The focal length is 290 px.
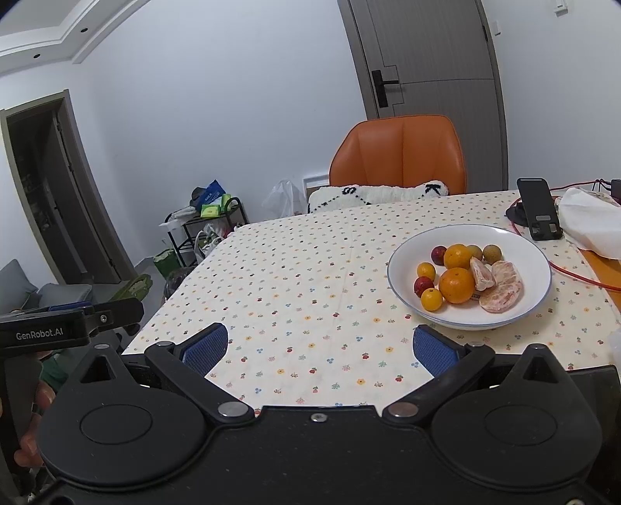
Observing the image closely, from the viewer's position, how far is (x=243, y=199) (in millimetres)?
2040

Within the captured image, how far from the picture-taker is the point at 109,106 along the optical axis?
1778 mm

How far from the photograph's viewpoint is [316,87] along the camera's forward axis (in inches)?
61.03

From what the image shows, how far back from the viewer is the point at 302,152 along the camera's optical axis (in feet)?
5.865

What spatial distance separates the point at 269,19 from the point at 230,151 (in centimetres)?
96.4

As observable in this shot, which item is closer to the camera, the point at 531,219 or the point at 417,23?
the point at 531,219

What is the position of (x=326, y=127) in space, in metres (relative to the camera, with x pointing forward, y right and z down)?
(1.674, 0.046, -0.802)

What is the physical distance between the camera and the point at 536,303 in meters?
0.222

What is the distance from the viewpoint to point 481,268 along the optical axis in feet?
0.909

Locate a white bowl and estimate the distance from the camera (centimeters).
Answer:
(516, 241), 32.4 centimeters

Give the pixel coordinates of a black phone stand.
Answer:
(538, 208)

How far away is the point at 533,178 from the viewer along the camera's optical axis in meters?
0.390

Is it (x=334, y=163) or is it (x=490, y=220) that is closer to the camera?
(x=490, y=220)

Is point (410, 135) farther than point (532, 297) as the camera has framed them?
Yes

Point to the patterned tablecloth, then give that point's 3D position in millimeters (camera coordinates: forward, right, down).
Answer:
(311, 280), at (433, -13, 35)

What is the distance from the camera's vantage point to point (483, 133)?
57.63 inches

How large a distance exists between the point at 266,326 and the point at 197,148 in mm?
1950

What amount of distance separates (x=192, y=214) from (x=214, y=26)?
4.514 feet

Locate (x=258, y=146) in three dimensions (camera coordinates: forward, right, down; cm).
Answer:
(181.5, -40.6, -73.9)

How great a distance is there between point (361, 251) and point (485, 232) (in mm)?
201
